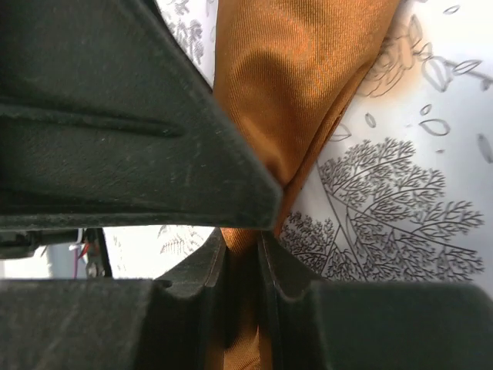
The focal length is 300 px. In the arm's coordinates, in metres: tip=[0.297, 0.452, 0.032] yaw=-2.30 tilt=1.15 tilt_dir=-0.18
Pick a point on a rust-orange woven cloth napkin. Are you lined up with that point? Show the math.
Rust-orange woven cloth napkin: at (295, 58)
Going straight down, the gripper lands at: (262, 225)
Offset right in the image ≈ 0.050 m
Offset up in the image ≈ 0.062 m
Image right, in the arm's axes = (cos(yaw), sin(yaw)) = (cos(-2.30), sin(-2.30)) = (-0.666, -0.746)
Image up, in the arm's axes = (-sin(yaw), cos(yaw)) = (0.746, -0.666)
Move = offset right * image right + offset up * image up = 0.050 * (-0.666, -0.746) + 0.062 * (0.746, -0.666) = (0.013, -0.079) m
Goal = tip + move = (0.297, 0.452) + (0.013, -0.079) = (0.310, 0.373) m
Distance to move = sqrt(0.013^2 + (-0.079)^2) = 0.080 m
Lined up (within 0.02 m)? 0.080 >= 0.02, so no
